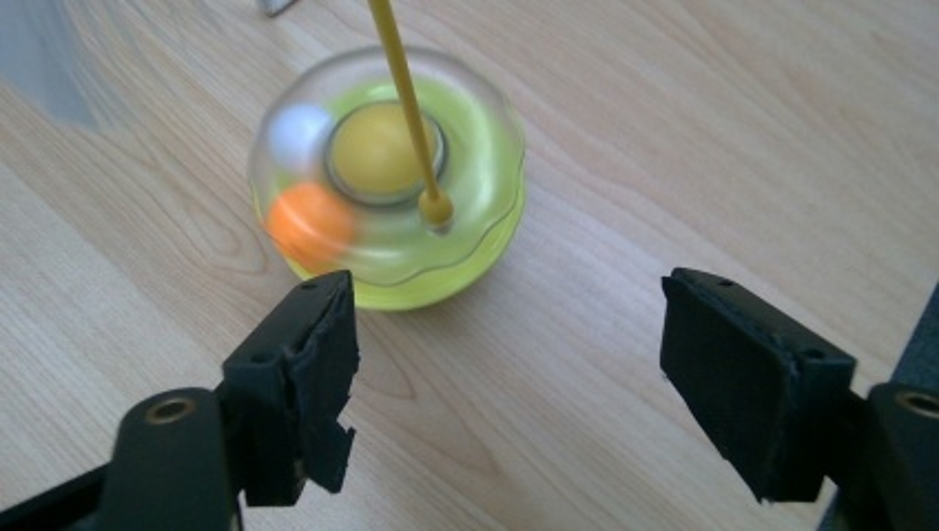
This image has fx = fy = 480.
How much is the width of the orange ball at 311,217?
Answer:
It's about 2.5 cm across.
